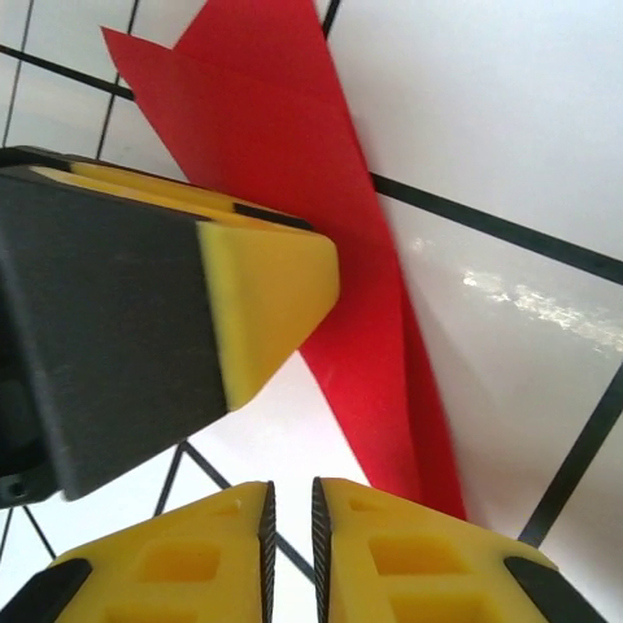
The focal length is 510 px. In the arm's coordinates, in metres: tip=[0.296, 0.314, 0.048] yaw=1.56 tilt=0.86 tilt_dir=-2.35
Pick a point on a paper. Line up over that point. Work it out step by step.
Paper: at (260, 105)
Going straight down, the gripper lands at: (395, 471)
Offset right in the image ≈ -0.035 m
Offset up in the image ≈ 0.101 m
Image right, in the arm's axes = (cos(yaw), sin(yaw)) = (cos(1.56), sin(1.56)) = (0.011, 1.000)
Image up, in the arm's axes = (-sin(yaw), cos(yaw)) = (-1.000, 0.011)
Move = offset right × image right + offset up × image up = -0.035 × (0.011, 1.000) + 0.101 × (-1.000, 0.011) = (-0.101, -0.034) m
New position = tip + move = (0.296, 0.314) + (-0.101, -0.034) = (0.195, 0.280) m
Length of the move = √((-0.101)² + (-0.034)²) = 0.107 m
Lined up to begin with (within 0.02 m)? 0.107 ≥ 0.02, so no
